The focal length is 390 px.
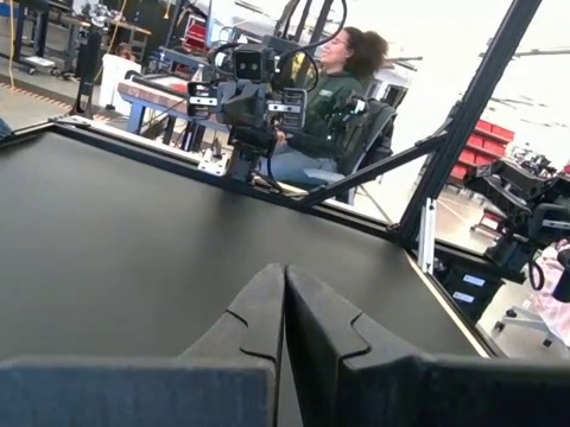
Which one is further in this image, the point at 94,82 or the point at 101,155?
the point at 94,82

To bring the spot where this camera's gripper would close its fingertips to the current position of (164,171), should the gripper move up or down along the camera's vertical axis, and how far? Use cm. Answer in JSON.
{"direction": "up", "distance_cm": 9.8}

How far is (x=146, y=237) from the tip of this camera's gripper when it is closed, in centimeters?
38.9

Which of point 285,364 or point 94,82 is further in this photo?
point 94,82

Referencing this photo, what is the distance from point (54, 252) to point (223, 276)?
18.2cm

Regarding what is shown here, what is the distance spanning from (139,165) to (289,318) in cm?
65.9

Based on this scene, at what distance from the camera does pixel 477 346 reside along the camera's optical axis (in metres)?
0.515

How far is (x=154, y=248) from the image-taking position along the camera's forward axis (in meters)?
0.446

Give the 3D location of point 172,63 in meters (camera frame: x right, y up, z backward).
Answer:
(-0.887, 1.182, -2.961)

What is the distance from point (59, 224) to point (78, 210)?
0.152 feet

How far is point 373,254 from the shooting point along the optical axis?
2.249 ft

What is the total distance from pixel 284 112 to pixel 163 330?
0.358m

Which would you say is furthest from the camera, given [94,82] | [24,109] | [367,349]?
[94,82]

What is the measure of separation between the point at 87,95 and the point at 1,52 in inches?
73.74

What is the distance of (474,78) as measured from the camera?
0.710 m

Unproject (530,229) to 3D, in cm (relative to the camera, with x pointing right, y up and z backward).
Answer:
(47.6, -3.2, -79.1)

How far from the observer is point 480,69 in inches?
27.70

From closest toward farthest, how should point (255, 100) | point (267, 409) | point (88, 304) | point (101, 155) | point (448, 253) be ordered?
point (267, 409) → point (88, 304) → point (255, 100) → point (101, 155) → point (448, 253)

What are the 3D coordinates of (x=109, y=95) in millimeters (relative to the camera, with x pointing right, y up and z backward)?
(-1896, 1278, -4002)

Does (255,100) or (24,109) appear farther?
(24,109)

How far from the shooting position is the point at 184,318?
0.352 meters

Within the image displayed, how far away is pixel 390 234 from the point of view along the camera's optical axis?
2.629ft

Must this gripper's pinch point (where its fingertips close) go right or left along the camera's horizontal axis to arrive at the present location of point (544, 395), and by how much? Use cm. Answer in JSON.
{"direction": "right", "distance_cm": 2.4}

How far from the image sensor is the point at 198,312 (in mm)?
367

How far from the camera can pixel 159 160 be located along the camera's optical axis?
0.711m

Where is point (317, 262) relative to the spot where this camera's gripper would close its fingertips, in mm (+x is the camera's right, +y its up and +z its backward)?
(46, -53, -463)

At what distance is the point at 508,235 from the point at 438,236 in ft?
0.444
